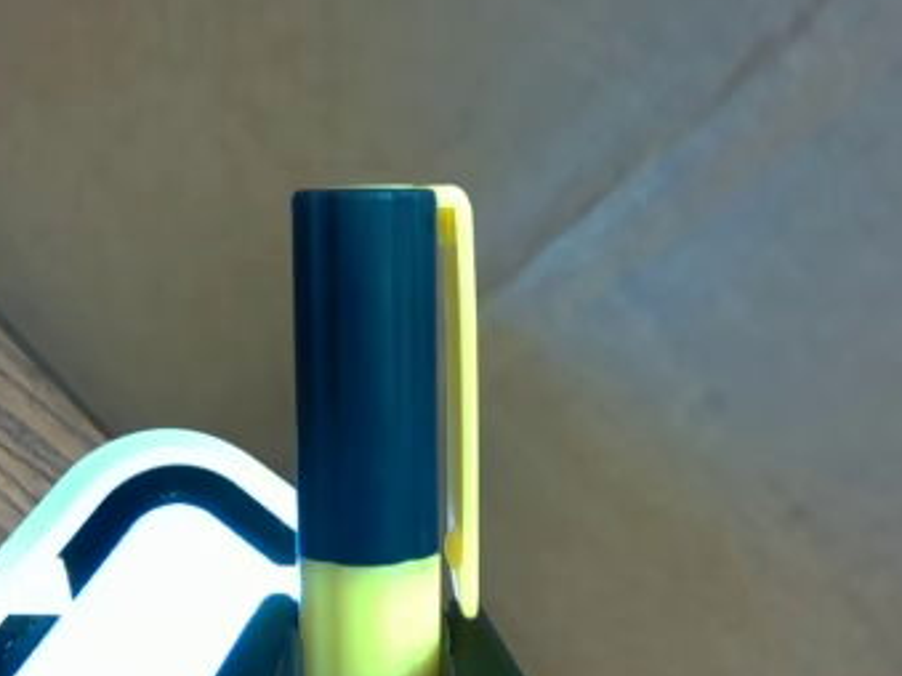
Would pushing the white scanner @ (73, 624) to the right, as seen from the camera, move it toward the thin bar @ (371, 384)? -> yes
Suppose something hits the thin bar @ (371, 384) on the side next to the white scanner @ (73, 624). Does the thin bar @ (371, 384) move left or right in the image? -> right
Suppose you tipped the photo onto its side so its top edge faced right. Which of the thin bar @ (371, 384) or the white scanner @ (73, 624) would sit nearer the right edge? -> the thin bar
